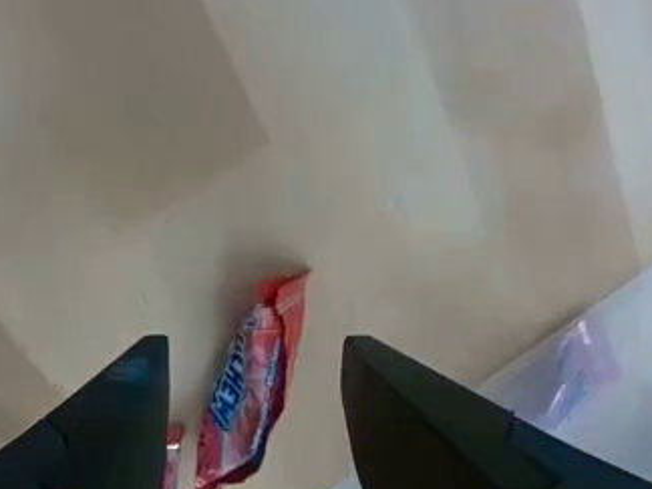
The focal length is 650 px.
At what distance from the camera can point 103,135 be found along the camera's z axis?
0.135 meters

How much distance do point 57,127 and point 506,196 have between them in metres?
0.120

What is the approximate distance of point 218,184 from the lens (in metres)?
0.150

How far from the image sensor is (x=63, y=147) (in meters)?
0.132

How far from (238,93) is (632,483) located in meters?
0.108

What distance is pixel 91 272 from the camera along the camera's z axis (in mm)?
143

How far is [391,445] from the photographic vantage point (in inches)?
3.51

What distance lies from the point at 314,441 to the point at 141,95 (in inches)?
4.26

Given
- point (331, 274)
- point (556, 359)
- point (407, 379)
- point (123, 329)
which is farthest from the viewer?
point (556, 359)

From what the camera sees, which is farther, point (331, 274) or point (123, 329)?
point (331, 274)

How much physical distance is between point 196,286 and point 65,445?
0.093 m

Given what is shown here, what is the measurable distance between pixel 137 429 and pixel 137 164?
8.1 centimetres

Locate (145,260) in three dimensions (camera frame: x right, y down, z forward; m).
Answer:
(-0.042, 0.004, 0.148)

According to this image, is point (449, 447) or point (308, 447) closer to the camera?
point (449, 447)

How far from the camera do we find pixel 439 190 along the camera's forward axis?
17.8 cm

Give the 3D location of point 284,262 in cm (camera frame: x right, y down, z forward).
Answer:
(-1.1, 0.5, 16.4)

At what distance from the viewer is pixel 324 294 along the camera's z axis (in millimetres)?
173

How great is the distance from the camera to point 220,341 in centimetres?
16.3

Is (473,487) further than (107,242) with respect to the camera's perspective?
No

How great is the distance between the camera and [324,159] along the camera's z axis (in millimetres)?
161

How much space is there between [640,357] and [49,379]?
0.597 ft

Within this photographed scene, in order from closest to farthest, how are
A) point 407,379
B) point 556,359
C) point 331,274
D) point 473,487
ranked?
1. point 473,487
2. point 407,379
3. point 331,274
4. point 556,359

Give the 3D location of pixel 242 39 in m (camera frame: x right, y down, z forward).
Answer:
(-0.018, -0.044, 0.142)
